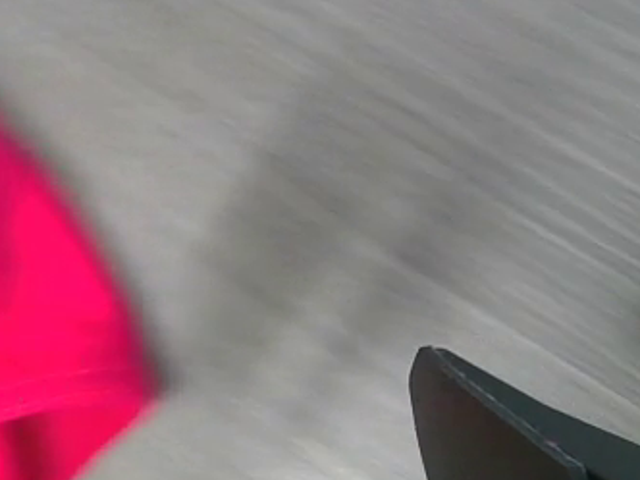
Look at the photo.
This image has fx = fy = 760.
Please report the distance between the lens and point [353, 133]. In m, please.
The distance from the camera to point [353, 133] is 0.258 meters.
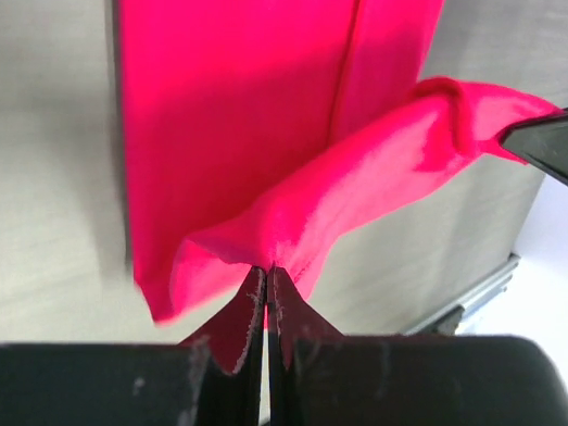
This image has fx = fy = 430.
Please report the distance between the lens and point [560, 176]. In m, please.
The distance from the camera to point [560, 176] is 0.252 meters.
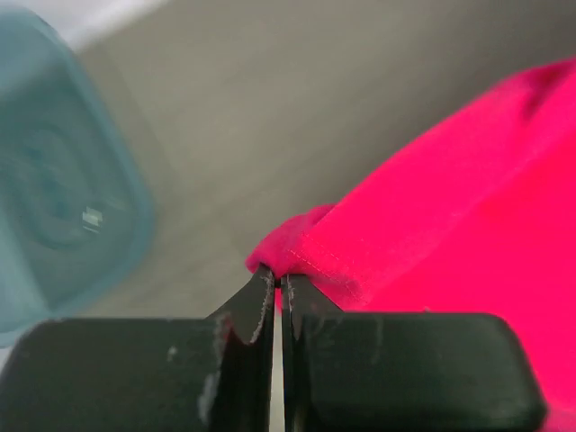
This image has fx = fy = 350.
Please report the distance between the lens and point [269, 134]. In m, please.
The distance from the camera to point [269, 134] is 0.459 meters.
